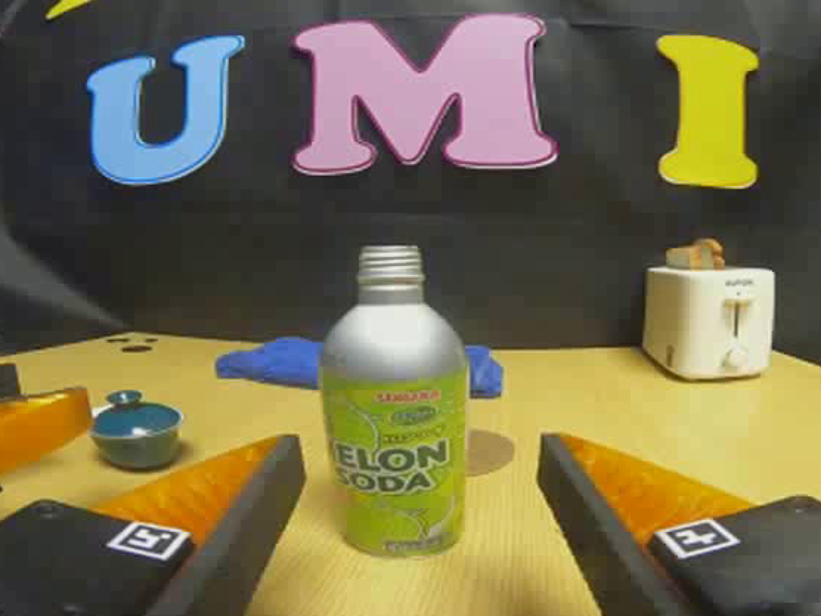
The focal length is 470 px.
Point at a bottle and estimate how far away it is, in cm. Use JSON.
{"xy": [393, 408], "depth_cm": 19.2}
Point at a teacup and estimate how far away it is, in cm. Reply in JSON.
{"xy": [136, 432], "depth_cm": 27.9}
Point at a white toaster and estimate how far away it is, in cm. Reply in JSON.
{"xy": [709, 321], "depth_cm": 50.5}
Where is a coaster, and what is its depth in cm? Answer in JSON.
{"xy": [490, 452], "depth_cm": 36.5}
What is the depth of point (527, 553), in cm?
22.0
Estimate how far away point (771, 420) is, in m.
0.363
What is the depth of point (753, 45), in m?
0.557
